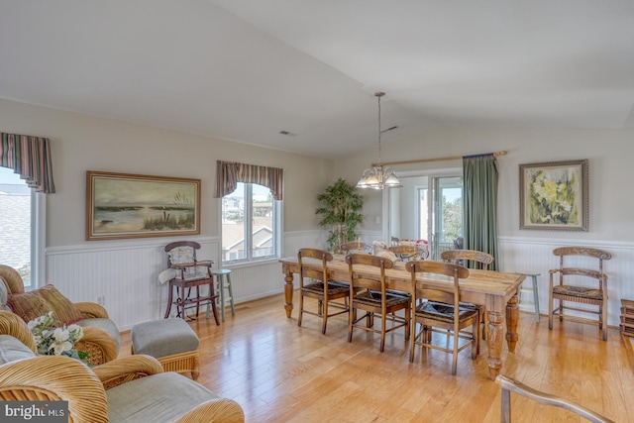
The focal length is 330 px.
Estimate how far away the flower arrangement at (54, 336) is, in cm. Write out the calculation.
Edges: (28, 327), (83, 328)
True size ~ 27.9 cm
Apparent size = sqrt((83 - 28)**2 + (328 - 327)**2) = 55 px
Distance = focal length * true size / apparent size = 330 * 27.9 / 55 = 167.4 cm
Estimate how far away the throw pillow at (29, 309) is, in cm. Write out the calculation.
Edges: (12, 311), (42, 297)
True size ~ 25.0 cm
Apparent size = sqrt((42 - 12)**2 + (311 - 297)**2) = 33 px
Distance = focal length * true size / apparent size = 330 * 25.0 / 33 = 250.0 cm
